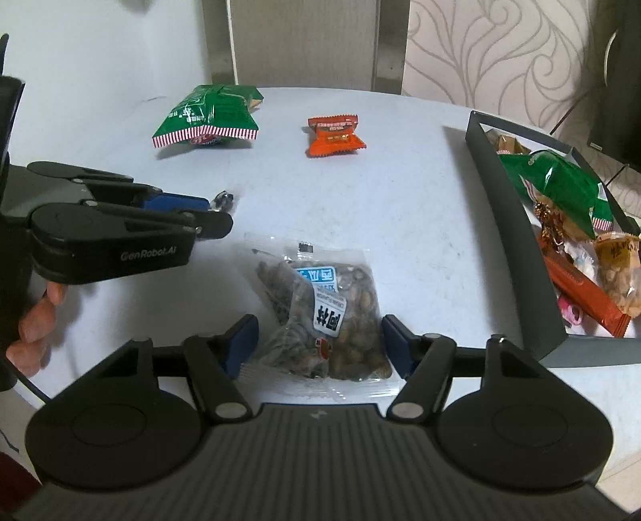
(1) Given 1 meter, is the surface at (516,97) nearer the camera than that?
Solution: Yes
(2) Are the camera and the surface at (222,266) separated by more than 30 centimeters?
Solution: No
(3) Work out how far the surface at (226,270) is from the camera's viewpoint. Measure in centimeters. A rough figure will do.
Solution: ~20 centimeters
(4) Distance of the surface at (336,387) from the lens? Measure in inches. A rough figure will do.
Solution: ~5 inches
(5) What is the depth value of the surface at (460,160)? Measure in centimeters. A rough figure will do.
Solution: ~30 centimeters
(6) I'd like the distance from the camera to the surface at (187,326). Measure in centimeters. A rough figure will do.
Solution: ~17 centimeters
